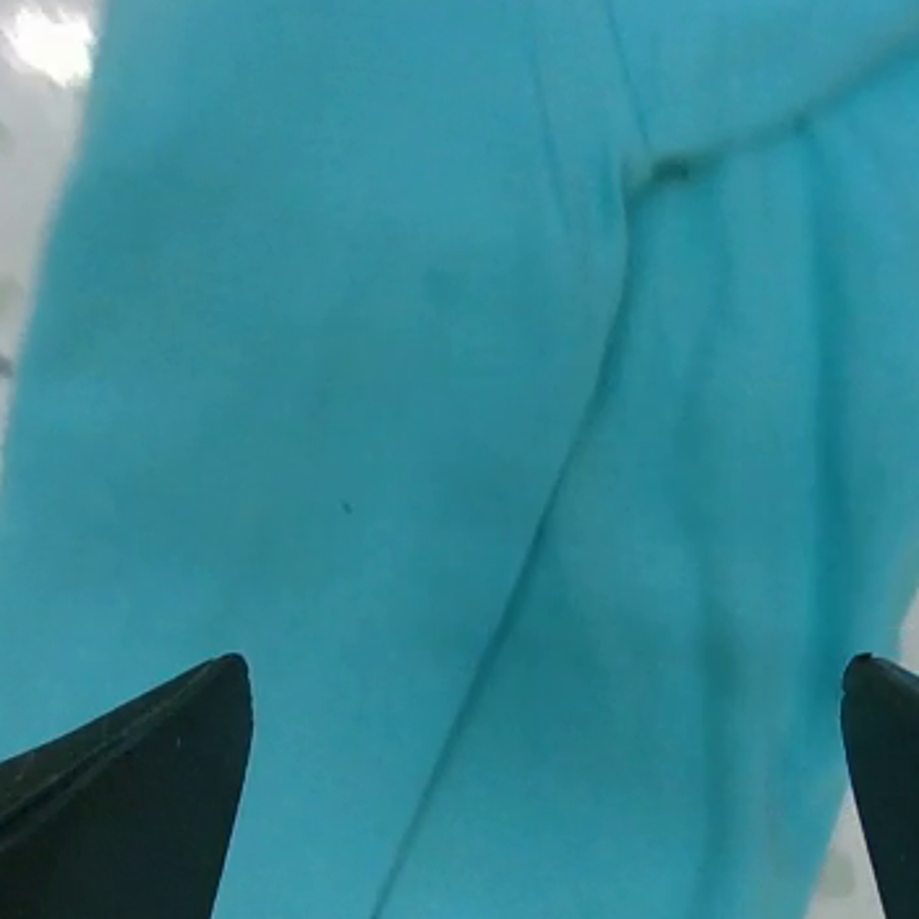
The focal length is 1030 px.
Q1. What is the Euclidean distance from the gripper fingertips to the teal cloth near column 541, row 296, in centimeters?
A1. about 9.6 centimeters

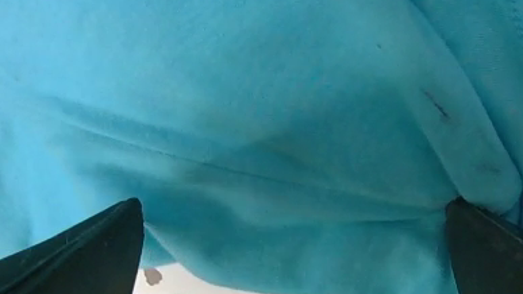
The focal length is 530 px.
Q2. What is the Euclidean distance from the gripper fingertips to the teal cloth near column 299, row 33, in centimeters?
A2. about 5.0 centimeters

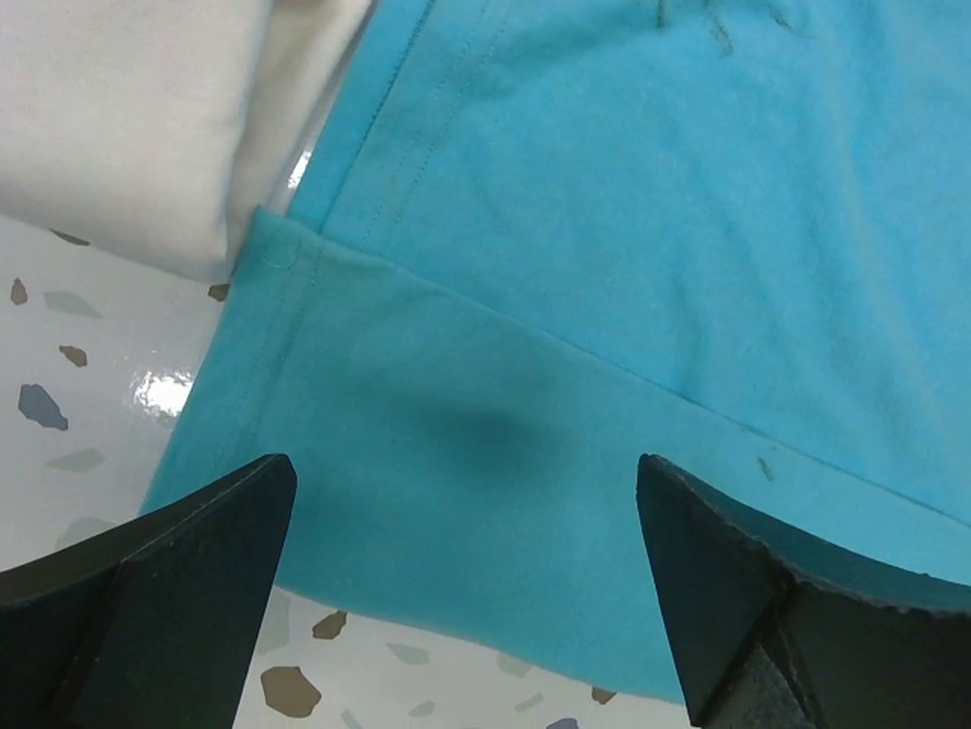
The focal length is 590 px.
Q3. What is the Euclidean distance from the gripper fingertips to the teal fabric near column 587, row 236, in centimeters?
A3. about 8.6 centimeters

